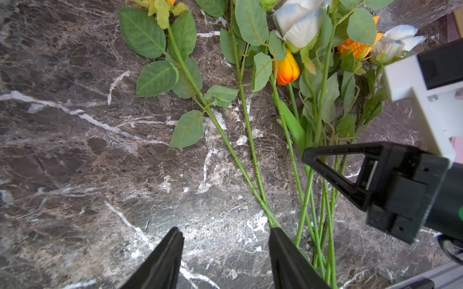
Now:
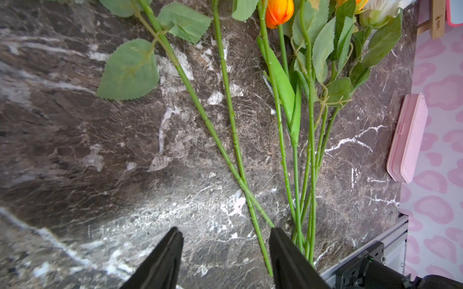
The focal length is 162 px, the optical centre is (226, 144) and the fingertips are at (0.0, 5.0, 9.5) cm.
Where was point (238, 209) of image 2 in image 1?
[261, 226]
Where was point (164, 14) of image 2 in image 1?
[208, 93]
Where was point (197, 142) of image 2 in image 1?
[229, 172]
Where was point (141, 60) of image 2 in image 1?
[194, 121]
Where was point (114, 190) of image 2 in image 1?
[175, 206]
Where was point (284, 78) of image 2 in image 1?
[295, 121]
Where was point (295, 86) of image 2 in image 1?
[305, 126]
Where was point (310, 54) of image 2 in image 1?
[315, 102]
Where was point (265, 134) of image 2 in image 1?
[282, 165]
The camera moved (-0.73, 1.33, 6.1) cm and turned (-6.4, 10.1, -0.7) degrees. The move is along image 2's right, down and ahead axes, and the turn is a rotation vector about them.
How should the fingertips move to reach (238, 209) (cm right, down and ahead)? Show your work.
Match in image 1: (261, 226)
Lens distortion: small
Without the rotation = (261, 226) rotated by (6.4, -10.1, 0.7) degrees = (230, 203)
Shift in x = 230 - 238 = -8 px, too small to triangulate
Depth ≈ 18.7 cm
Right of the camera ≈ 1.4 cm
Down from the camera ≈ 7.1 cm
Offset = (right, down, depth) - fingertips = (1.4, 7.1, 18.7) - (0.0, 5.0, 9.5) = (1.4, 2.1, 9.2) cm
Between the fingers? no
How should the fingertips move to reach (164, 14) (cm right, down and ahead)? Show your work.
Match in image 1: (208, 93)
Lens distortion: small
Without the rotation = (208, 93) rotated by (6.4, -10.1, 0.7) degrees = (177, 69)
Shift in y = 69 - 14 = 55 px
Pixels from centre = 69 - 144 = -75 px
Depth = (focal length × move down - pixels from centre × move ahead) / shift = (162 × 1.33 - (-75) × 6.1) / 55 = (215.46 - (-457.5)) / 55 = 672.96 / 55 = 12.2 cm
Right of the camera ≈ -4.7 cm
Down from the camera ≈ -9.2 cm
Offset = (right, down, depth) - fingertips = (-4.7, -9.2, 12.2) - (0.0, 5.0, 9.5) = (-4.7, -14.2, 2.7) cm
Between the fingers? no
